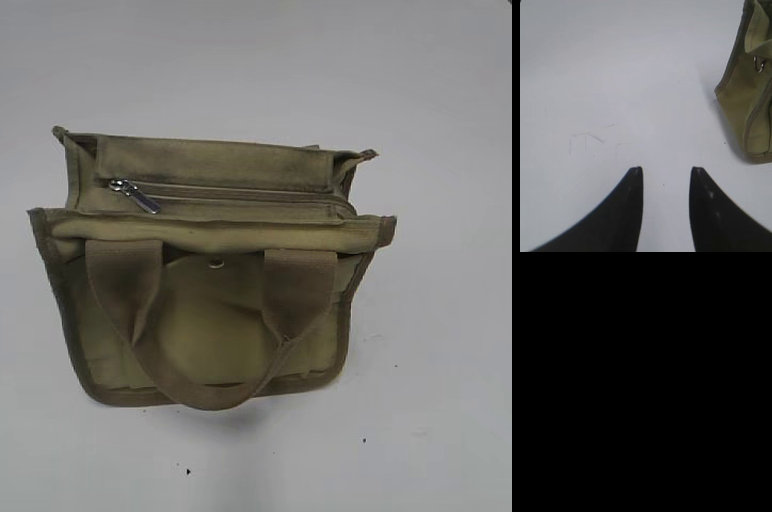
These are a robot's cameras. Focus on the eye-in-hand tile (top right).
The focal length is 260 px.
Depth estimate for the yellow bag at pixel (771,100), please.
Somewhere near 318 mm.
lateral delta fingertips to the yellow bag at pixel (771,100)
Estimate: 131 mm right.
